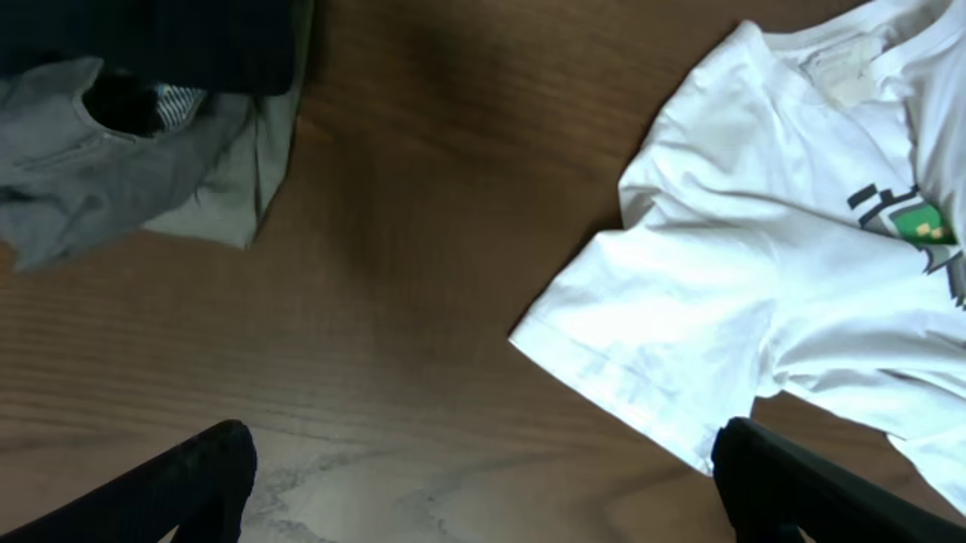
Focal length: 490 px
Which way, and how far, should the hand shift sideways to be centered on the white cloth seen at column 759, row 291, in millimeters? Tell me briefly.
Around 199mm to the right.
how far do the fingers have to go forward to get to the dark cloth seen at column 213, row 46
(Unit: millimeters) Tell me briefly.
Roughly 158mm ahead of the tips.
Which way, and how far, should the hand shift sideways to be centered on the dark cloth seen at column 213, row 46, in millimeters? Tell me briefly.
116mm to the left, roughly.
300mm forward along the gripper axis — would that still leave it short of the white cloth seen at column 759, row 291? (Y/N)
N
